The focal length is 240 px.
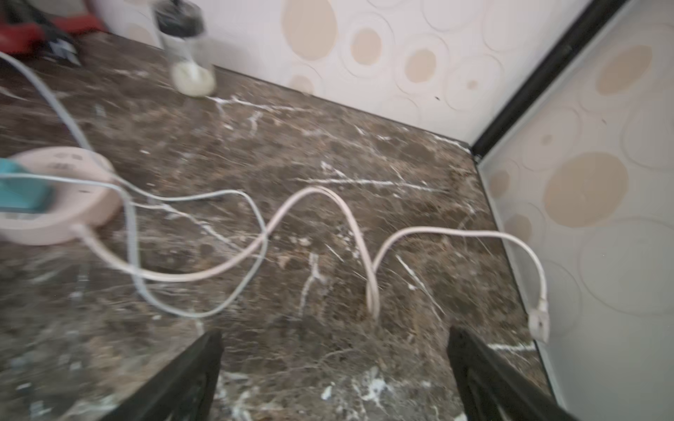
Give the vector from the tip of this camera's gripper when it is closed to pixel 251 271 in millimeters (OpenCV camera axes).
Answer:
(-93, 13, 163)

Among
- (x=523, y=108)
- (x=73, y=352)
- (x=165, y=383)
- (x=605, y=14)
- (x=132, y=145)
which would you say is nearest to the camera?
(x=165, y=383)

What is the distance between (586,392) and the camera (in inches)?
11.31

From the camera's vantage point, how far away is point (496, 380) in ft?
0.228

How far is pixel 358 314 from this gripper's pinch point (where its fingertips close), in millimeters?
179

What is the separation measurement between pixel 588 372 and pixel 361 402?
29.9 centimetres

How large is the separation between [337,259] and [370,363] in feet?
0.358

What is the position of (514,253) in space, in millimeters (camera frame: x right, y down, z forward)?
(287, 66, 380)

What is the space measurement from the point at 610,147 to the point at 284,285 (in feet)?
1.523

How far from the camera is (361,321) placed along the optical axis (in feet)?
0.851

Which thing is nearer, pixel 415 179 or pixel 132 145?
pixel 132 145

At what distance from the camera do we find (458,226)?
373mm

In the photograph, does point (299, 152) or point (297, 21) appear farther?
point (297, 21)

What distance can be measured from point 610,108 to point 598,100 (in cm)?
2.5

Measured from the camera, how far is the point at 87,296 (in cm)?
21.5

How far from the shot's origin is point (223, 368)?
20.9 cm

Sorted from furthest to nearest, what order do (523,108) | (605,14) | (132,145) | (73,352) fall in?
(523,108)
(605,14)
(132,145)
(73,352)

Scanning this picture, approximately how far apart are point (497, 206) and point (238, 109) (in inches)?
20.74

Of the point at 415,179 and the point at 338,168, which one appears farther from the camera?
the point at 415,179

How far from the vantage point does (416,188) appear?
400 mm

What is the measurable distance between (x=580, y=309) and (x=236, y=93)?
24.15 inches

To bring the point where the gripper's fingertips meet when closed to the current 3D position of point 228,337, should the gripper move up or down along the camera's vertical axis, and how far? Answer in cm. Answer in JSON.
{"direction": "down", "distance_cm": 6.2}

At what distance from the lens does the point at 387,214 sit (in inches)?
13.92

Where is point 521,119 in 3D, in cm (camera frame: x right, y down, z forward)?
(36.7, -16.7, 46.6)

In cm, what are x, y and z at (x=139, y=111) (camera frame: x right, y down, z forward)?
(-29.6, -13.7, 35.3)

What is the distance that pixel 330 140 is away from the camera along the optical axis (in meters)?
0.419

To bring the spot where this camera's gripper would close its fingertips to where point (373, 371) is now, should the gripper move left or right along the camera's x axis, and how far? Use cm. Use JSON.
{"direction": "right", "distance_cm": 3.6}
